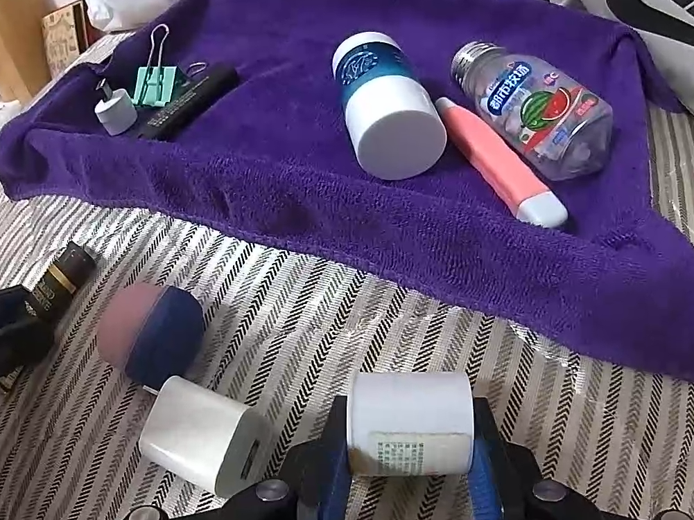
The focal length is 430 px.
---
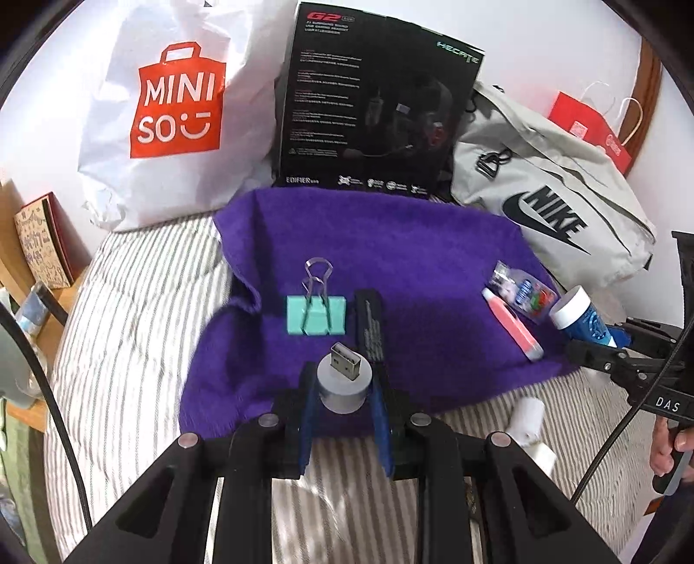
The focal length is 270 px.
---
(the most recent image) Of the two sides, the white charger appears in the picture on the right.
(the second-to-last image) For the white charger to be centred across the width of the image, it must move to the right.
